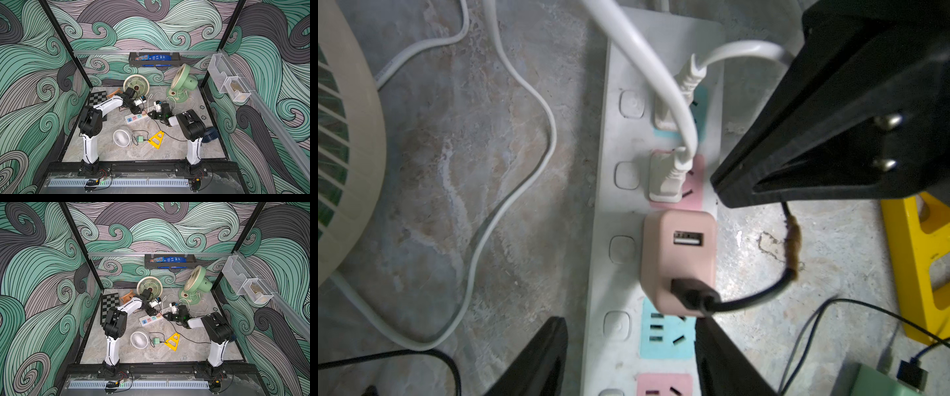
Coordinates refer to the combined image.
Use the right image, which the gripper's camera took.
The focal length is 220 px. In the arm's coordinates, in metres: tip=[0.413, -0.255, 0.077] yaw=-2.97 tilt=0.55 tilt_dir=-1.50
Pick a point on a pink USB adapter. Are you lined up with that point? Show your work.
Pink USB adapter: at (680, 261)
Going straight down, the gripper lands at: (626, 297)
Error right in the picture ≈ 0.021 m
Error up in the picture ≈ 0.027 m
Picture right, in the arm's axes = (cos(yaw), sin(yaw)) = (cos(-2.97), sin(-2.97)) = (-0.985, -0.171)
Picture up, in the arm's axes = (-sin(yaw), cos(yaw)) = (0.171, -0.985)
Move = error right × picture right + error up × picture up = 0.021 × (-0.985, -0.171) + 0.027 × (0.171, -0.985) = (-0.016, -0.030) m
New position = tip + move = (0.413, -0.255) + (-0.016, -0.030) = (0.397, -0.285) m
Distance to move = √((-0.016)² + (-0.030)²) = 0.034 m
Lined up (within 0.02 m)? 0.034 ≥ 0.02, so no
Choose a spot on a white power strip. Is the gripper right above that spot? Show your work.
White power strip: at (602, 212)
Going straight down, the gripper lands at: (626, 297)
Error right in the picture ≈ -0.015 m
Error up in the picture ≈ 0.047 m
Picture right, in the arm's axes = (cos(yaw), sin(yaw)) = (cos(-2.97), sin(-2.97)) = (-0.985, -0.171)
Picture up, in the arm's axes = (-sin(yaw), cos(yaw)) = (0.171, -0.985)
Move = error right × picture right + error up × picture up = -0.015 × (-0.985, -0.171) + 0.047 × (0.171, -0.985) = (0.023, -0.044) m
New position = tip + move = (0.413, -0.255) + (0.023, -0.044) = (0.436, -0.299) m
Distance to move = √(0.023² + (-0.044)²) = 0.050 m
Lined up (within 0.02 m)? 0.050 ≥ 0.02, so no
